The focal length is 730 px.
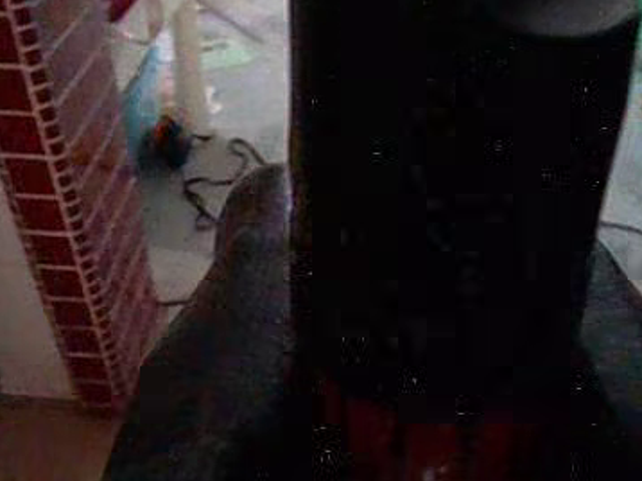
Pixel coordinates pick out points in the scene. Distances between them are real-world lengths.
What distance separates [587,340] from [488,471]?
0.014 meters

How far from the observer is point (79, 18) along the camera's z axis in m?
0.688

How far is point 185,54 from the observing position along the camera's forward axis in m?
1.233

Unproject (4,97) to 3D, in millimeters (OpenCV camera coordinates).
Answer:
(-280, -127, 644)

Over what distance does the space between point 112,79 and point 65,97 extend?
0.120 meters

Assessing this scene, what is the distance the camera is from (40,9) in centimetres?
61.2

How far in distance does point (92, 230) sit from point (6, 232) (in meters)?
0.088

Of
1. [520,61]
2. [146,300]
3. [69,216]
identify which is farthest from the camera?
[146,300]

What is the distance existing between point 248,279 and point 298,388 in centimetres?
1.1

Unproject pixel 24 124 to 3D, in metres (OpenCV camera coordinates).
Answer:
(-0.268, -0.105, 0.660)

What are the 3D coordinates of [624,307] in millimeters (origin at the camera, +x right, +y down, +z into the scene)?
(28, 6, 66)

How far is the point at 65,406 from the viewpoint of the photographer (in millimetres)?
930

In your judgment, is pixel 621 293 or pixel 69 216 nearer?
pixel 621 293

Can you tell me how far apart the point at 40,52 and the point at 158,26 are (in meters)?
0.384

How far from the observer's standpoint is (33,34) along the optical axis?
0.608 m

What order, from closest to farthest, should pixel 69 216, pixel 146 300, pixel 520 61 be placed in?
1. pixel 520 61
2. pixel 69 216
3. pixel 146 300

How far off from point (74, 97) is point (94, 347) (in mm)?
297

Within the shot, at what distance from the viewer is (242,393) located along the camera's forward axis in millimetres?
59

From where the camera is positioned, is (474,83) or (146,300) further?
(146,300)

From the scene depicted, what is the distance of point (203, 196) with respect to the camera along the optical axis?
1232 mm

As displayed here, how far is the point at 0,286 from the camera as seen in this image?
2.676ft

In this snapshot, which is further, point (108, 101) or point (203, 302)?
point (108, 101)

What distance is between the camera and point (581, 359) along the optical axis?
63 millimetres
